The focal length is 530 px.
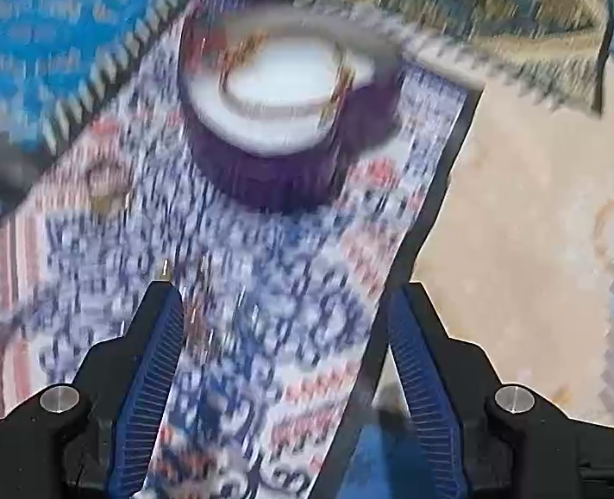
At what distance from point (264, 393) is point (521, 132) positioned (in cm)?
18.3

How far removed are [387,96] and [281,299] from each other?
9.6 cm

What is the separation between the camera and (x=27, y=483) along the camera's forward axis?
0.06m

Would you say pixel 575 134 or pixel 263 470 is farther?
pixel 575 134

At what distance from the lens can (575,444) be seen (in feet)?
0.23

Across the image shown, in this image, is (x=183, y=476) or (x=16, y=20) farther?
(x=16, y=20)

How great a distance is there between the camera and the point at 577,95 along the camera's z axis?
0.28m

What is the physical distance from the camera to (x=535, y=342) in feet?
0.62

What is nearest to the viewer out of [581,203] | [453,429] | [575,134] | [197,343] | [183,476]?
[453,429]

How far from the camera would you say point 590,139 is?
258 millimetres

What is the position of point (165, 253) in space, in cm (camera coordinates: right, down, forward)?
(-5.2, 0.2, 19.3)

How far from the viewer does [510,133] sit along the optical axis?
0.25 metres

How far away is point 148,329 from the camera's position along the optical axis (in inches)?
3.92

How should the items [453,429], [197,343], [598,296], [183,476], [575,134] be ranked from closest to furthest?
1. [453,429]
2. [183,476]
3. [197,343]
4. [598,296]
5. [575,134]

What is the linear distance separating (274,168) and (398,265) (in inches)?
2.15

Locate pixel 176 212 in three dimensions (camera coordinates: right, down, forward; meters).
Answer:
(-0.050, -0.014, 0.202)

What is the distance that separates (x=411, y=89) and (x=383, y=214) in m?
0.08

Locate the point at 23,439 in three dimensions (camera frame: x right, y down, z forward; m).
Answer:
(-0.041, 0.030, 0.068)

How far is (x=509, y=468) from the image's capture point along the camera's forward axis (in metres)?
0.07

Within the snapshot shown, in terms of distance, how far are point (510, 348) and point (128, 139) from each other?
191mm

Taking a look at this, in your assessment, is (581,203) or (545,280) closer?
(545,280)

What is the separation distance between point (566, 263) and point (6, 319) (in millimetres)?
233

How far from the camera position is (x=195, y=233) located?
0.20 metres
